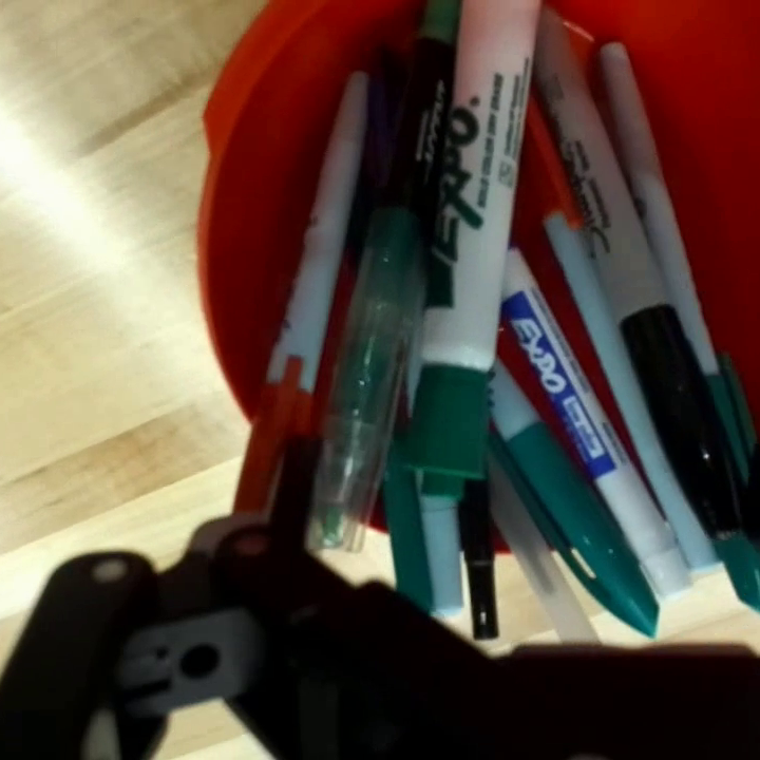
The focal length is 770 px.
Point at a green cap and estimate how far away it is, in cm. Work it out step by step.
Location: (448, 429)
Endpoints: (443, 474), (452, 365)
Span in pixels = sqrt((452 - 443)^2 + (474 - 365)^2) = 109 px
True span: about 2.2 cm
Depth = focal length * true span / span in pixels = 770 * 2.2 / 109 = 15.5 cm
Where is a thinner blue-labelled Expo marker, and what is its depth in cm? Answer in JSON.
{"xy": [616, 478], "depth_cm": 17.1}
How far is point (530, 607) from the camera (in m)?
0.31
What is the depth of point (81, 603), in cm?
9.8
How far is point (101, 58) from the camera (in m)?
0.20
